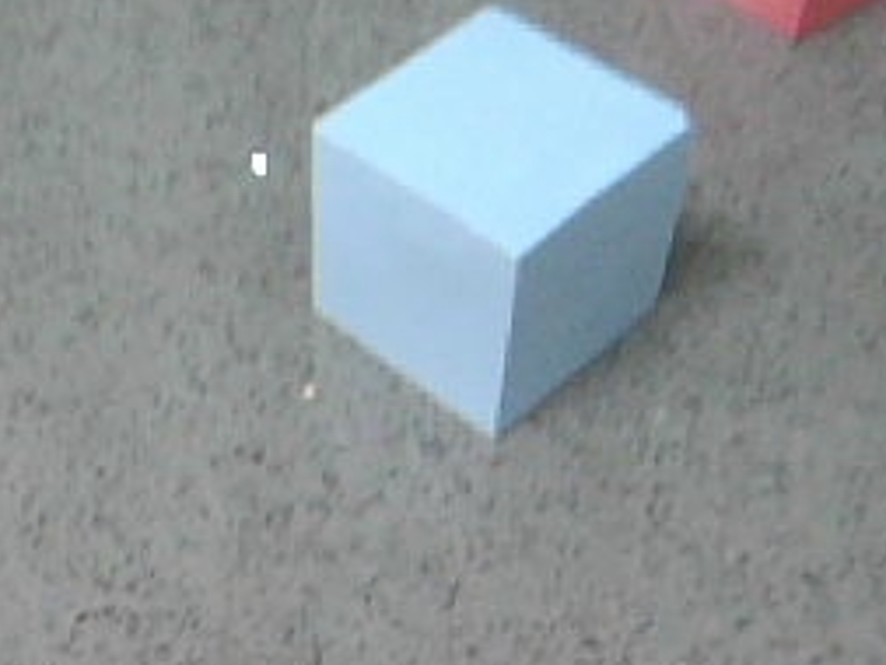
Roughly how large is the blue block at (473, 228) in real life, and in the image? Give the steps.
Real span ≈ 8.2 cm
Endpoints: (382, 354), (596, 59)
Span in pixels = sqrt((596 - 382)^2 + (354 - 59)^2) = 364 px
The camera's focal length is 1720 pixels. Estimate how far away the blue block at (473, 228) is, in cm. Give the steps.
Distance = focal length * real span / span in pixels = 1720 * 8.2 / 364 = 38.7 cm
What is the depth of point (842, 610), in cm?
36.3
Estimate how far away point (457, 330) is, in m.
0.385
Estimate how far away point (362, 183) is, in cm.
38.0
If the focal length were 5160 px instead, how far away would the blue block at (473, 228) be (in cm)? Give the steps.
Distance = focal length * real span / span in pixels = 5160 * 8.2 / 364 = 116.2 cm
